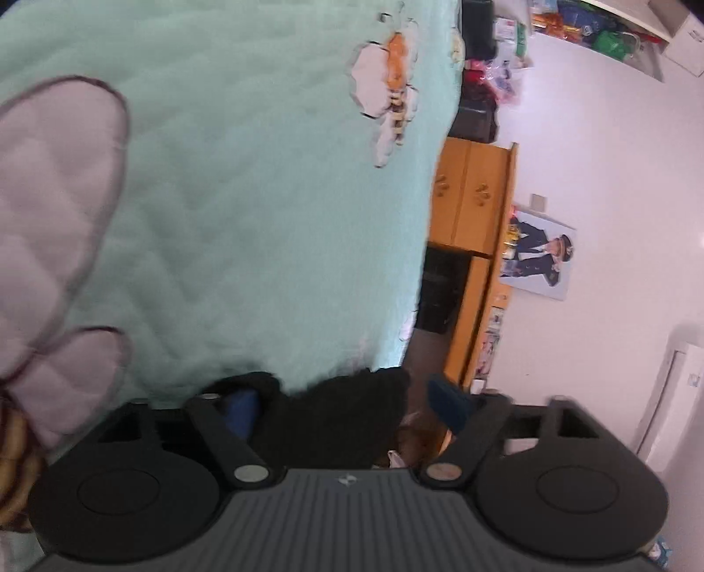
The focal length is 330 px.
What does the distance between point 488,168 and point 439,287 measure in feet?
1.701

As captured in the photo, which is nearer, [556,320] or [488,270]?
[488,270]

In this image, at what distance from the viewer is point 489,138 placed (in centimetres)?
106.4

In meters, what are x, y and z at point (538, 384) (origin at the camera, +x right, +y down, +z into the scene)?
(1.039, 0.463, 1.524)

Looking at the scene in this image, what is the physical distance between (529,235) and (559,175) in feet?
1.334

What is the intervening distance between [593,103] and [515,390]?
1.788 m

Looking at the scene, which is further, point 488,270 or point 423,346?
point 423,346

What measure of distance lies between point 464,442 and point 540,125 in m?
1.963

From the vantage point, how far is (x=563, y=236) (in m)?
1.416

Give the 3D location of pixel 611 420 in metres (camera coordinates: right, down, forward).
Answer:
(1.598, 0.733, 1.398)

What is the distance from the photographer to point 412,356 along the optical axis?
1.547m

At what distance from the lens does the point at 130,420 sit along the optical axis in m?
0.075

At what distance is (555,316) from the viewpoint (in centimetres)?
147.8

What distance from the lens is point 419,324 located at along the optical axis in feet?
4.689

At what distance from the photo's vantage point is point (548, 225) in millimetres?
1435

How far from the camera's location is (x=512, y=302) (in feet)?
5.038

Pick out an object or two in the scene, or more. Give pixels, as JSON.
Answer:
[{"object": "mint-green quilt", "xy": [264, 198]}]

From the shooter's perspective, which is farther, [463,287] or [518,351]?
[518,351]
